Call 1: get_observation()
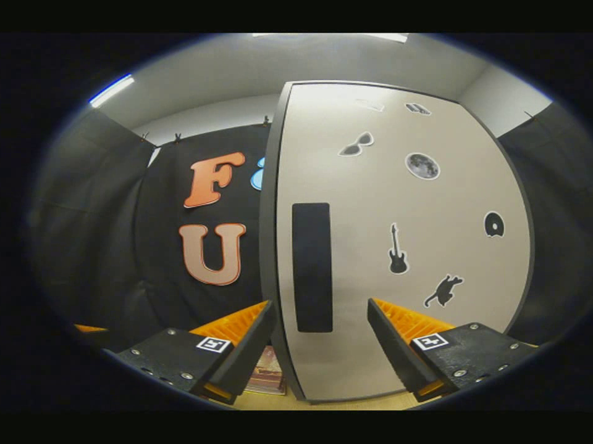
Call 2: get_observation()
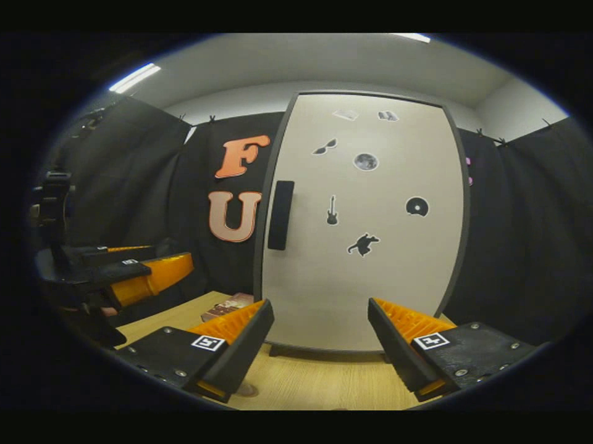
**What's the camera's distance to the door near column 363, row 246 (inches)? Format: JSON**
{"result_in": 11.9}

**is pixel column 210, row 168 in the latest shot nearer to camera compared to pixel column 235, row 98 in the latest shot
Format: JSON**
{"result": true}

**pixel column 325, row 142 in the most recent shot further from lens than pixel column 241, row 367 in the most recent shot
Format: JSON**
{"result": true}

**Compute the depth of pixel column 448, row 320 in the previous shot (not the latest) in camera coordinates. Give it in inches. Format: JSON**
{"result_in": 5.6}

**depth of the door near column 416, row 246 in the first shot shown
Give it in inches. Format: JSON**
{"result_in": 6.7}

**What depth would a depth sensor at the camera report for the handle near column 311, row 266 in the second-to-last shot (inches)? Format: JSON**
{"result_in": 6.5}

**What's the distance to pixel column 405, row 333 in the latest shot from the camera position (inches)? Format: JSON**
{"result_in": 3.0}

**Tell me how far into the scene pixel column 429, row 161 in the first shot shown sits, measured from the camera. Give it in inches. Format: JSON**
{"result_in": 7.6}

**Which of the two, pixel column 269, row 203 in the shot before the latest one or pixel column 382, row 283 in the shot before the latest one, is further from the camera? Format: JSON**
{"result": "pixel column 269, row 203 in the shot before the latest one"}

